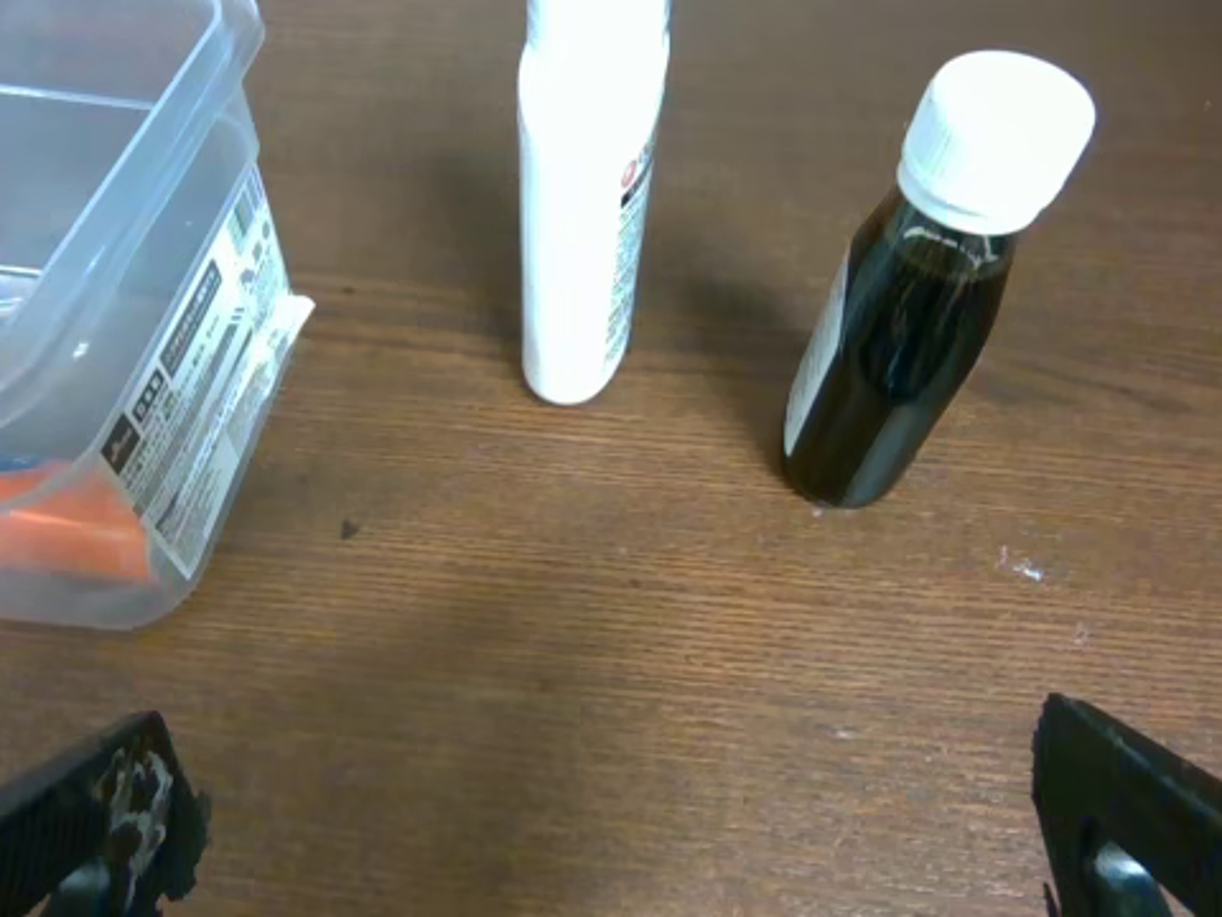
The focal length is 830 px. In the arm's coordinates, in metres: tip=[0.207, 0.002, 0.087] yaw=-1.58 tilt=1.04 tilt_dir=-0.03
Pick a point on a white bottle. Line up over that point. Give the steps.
White bottle: at (612, 85)
Going straight down, the gripper lands at: (555, 885)
Gap right in the image ≈ 0.007 m
Gap up in the image ≈ 0.133 m
Image right, in the arm's axes = (cos(yaw), sin(yaw)) = (cos(-1.58), sin(-1.58)) = (-0.009, -1.000)
Image up, in the arm's axes = (-sin(yaw), cos(yaw)) = (1.000, -0.009)
Move = gap right × image right + gap up × image up = 0.007 × (-0.009, -1.000) + 0.133 × (1.000, -0.009) = (0.133, -0.008) m
Goal = tip + move = (0.207, 0.002) + (0.133, -0.008) = (0.340, -0.006) m
Distance to move = √(0.133² + (-0.008)²) = 0.133 m
Lined up before moving (within 0.02 m)? 0.133 ≥ 0.02, so no
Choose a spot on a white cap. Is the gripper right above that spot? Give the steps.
White cap: at (1001, 126)
Going straight down, the gripper lands at: (555, 885)
Gap right in the image ≈ 0.076 m
Gap up in the image ≈ 0.110 m
Image right, in the arm's axes = (cos(yaw), sin(yaw)) = (cos(-1.58), sin(-1.58)) = (-0.009, -1.000)
Image up, in the arm's axes = (-sin(yaw), cos(yaw)) = (1.000, -0.009)
Move = gap right × image right + gap up × image up = 0.076 × (-0.009, -1.000) + 0.110 × (1.000, -0.009) = (0.109, -0.077) m
Goal = tip + move = (0.207, 0.002) + (0.109, -0.077) = (0.316, -0.075) m
Distance to move = √(0.109² + (-0.077)²) = 0.133 m
Lined up (within 0.02 m)? 0.133 ≥ 0.02, so no
